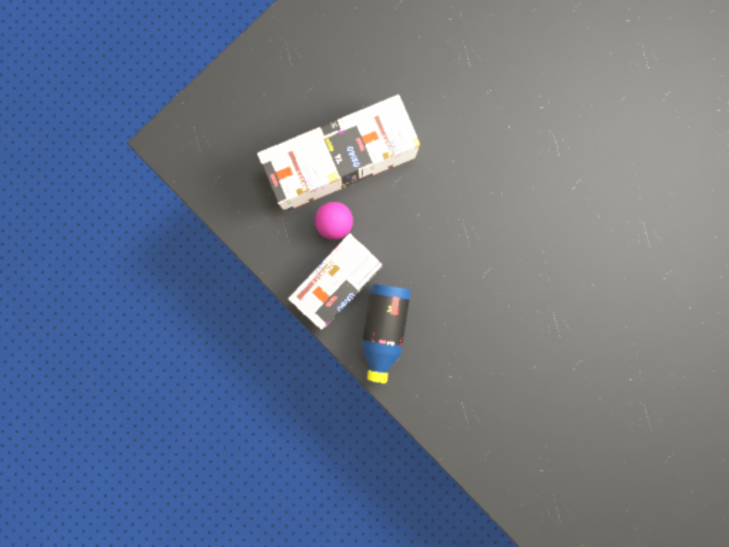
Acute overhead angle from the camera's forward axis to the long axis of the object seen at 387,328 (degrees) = 5
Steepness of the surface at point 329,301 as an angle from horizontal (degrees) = 0
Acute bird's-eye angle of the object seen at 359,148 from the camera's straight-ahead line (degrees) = 63
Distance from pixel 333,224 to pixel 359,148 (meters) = 0.119
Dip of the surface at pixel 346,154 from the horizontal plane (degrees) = 0
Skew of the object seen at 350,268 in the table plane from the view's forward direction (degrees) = 39
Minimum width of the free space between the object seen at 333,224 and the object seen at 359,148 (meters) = 0.018
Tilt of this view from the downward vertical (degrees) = 2
